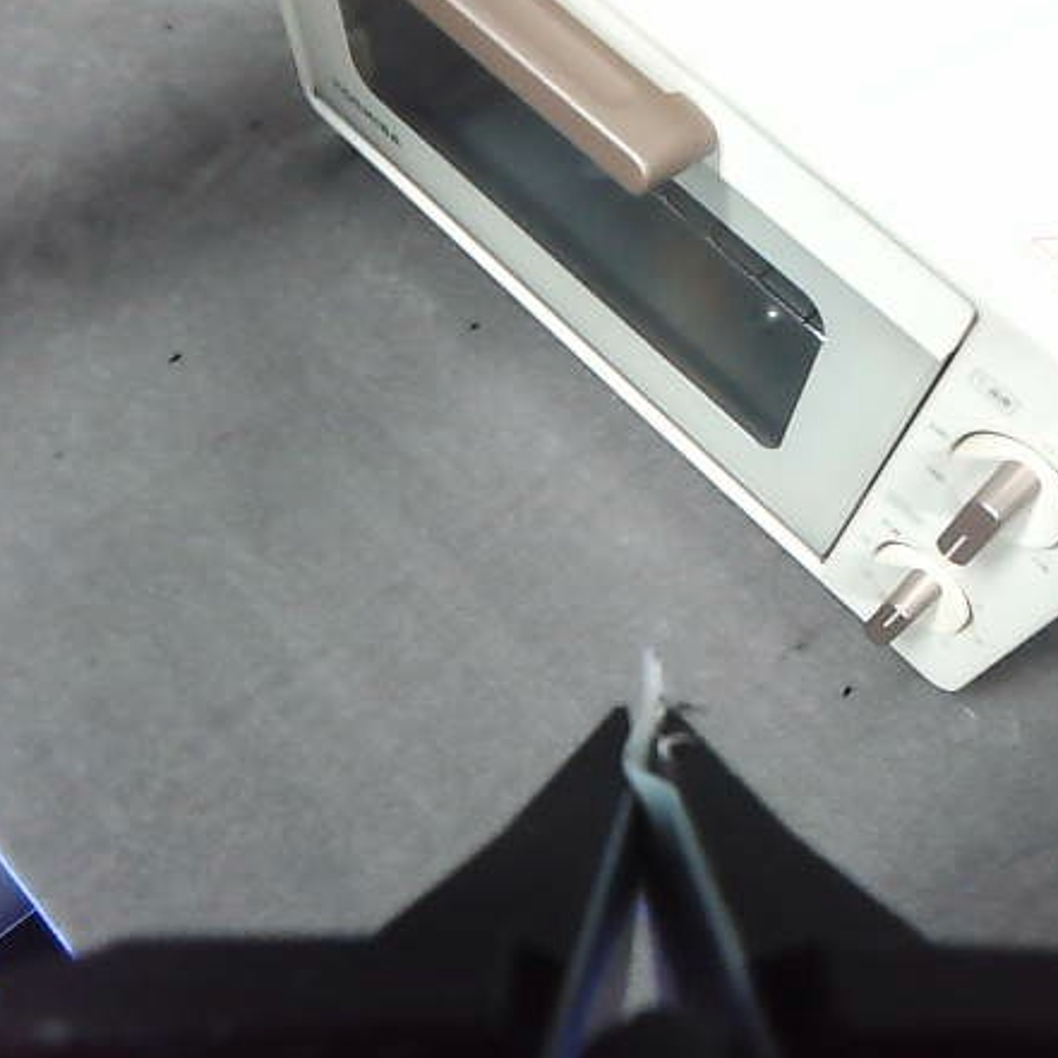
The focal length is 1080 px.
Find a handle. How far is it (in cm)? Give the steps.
Pixel: (641, 133)
Edges: (506, 84), (567, 13)
Apparent size = sqrt((567 - 506)**2 + (84 - 13)**2) = 94 px
Real size ~ 2.4 cm
Distance = focal length * real size / apparent size = 1080 * 2.4 / 94 = 27.6 cm
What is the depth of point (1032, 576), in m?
0.29
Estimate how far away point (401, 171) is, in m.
0.44
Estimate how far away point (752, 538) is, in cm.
43.5
